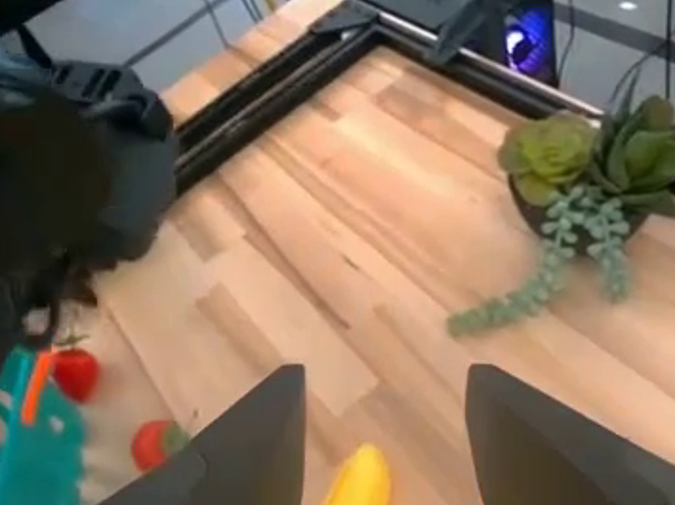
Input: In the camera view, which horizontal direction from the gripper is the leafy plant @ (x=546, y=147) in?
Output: Right
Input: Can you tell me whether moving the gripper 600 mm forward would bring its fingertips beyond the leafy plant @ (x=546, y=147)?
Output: Yes
